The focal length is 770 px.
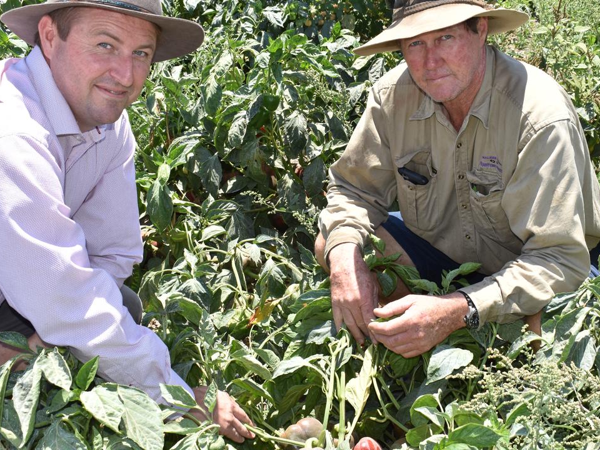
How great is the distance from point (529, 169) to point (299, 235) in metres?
1.26

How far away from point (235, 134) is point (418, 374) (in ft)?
4.26

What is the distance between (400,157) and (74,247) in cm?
123

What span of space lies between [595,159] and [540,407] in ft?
6.65

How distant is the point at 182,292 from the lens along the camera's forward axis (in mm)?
2615

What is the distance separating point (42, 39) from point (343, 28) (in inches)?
86.3

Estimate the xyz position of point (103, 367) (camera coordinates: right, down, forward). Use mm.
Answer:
(-488, 355, 1927)

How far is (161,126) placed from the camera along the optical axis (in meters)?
3.53

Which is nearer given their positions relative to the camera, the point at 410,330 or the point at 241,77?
the point at 410,330

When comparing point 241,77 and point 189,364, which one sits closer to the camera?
point 189,364

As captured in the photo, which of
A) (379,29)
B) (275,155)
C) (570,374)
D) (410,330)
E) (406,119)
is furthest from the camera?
(379,29)

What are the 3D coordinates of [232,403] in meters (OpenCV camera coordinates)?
(-0.18, 0.47, 2.05)

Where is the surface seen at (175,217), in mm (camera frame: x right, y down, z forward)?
(-512, -32, 3197)

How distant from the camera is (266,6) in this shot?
4.31 metres

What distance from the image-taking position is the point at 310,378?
7.08 ft

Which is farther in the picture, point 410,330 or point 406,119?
point 406,119

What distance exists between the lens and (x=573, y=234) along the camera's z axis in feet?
7.13

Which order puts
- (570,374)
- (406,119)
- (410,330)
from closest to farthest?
(570,374) → (410,330) → (406,119)

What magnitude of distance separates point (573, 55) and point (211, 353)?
228 cm

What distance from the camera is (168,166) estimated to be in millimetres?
2972

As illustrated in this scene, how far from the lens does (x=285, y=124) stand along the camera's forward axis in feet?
10.2

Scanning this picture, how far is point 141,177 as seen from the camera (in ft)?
10.1

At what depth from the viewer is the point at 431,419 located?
5.87 ft
